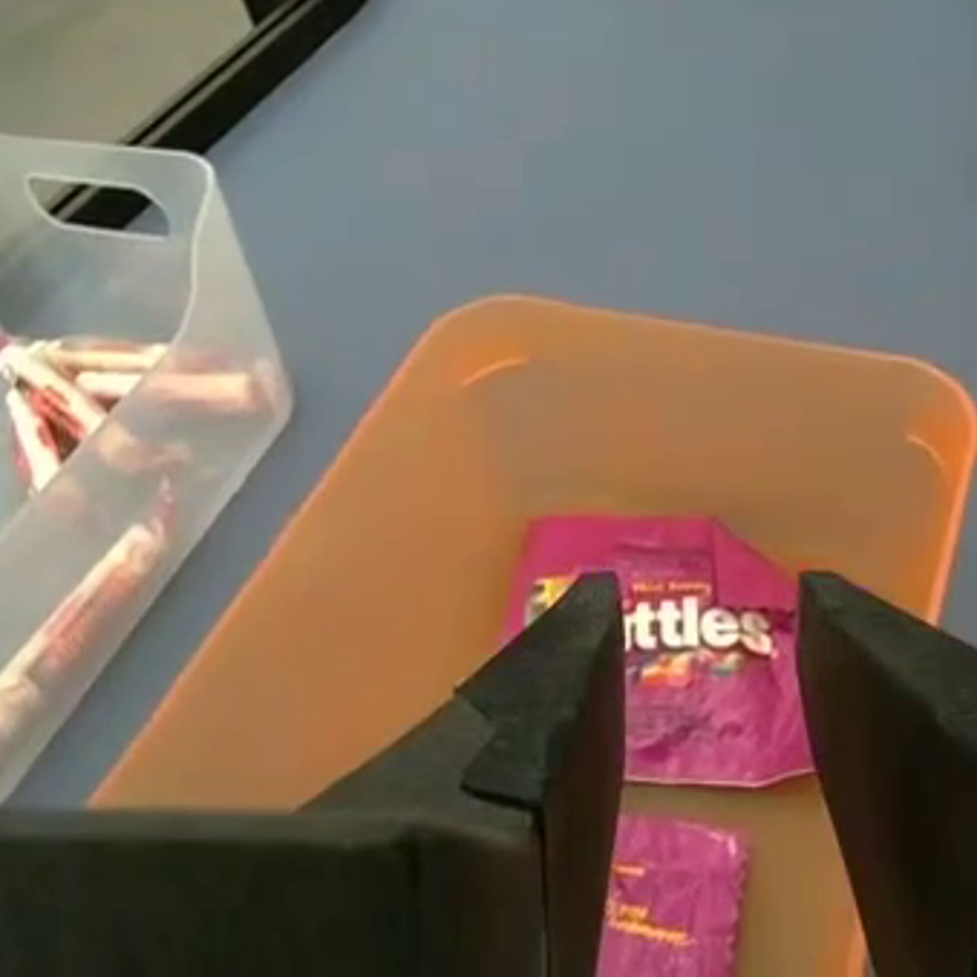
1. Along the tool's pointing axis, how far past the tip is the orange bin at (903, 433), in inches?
3.8 in.
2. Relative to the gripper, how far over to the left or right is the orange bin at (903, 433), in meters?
Right 0.051 m.
